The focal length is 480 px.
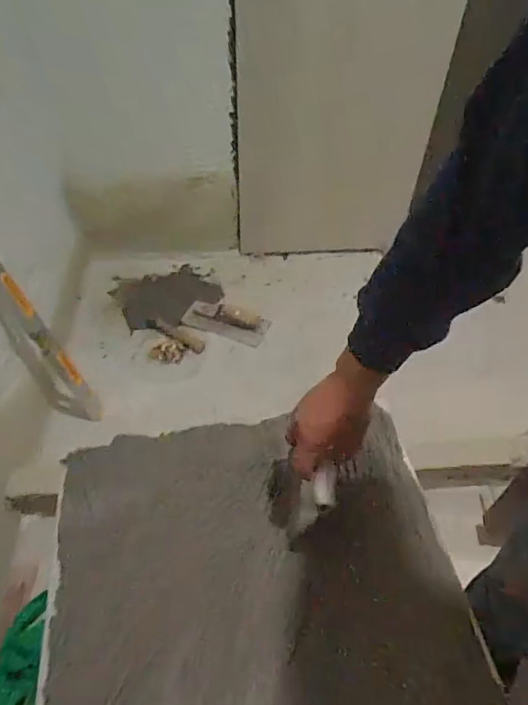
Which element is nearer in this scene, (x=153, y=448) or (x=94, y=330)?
(x=153, y=448)

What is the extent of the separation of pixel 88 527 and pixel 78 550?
31 millimetres

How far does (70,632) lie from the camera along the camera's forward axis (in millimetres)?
552

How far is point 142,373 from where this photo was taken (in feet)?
5.298

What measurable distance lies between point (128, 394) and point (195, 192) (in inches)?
29.77

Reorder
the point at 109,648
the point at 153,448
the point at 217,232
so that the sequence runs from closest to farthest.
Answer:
the point at 109,648
the point at 153,448
the point at 217,232

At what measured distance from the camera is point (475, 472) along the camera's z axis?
3.774 feet

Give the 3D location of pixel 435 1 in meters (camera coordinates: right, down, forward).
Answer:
(0.104, -0.213, 0.290)

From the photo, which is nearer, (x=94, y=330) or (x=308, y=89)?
(x=308, y=89)

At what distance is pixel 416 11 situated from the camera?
0.296 meters

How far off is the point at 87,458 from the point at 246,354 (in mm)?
885

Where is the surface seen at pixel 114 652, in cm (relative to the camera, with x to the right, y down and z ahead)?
(-17.5, 35.2, 55.9)

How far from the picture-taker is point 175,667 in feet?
1.876

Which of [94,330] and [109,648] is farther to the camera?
[94,330]

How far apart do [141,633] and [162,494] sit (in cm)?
17.4

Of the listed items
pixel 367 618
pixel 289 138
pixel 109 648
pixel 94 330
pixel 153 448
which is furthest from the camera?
pixel 94 330

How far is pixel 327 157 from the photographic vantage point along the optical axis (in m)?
0.448

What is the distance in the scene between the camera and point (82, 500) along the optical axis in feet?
2.156

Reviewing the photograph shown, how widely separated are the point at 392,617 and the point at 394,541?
9.6cm

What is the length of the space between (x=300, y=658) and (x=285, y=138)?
611 millimetres

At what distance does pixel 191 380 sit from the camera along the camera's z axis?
150.6cm

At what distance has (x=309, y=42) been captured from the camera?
32.0cm

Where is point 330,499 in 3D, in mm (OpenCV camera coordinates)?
(75, 165, 534)
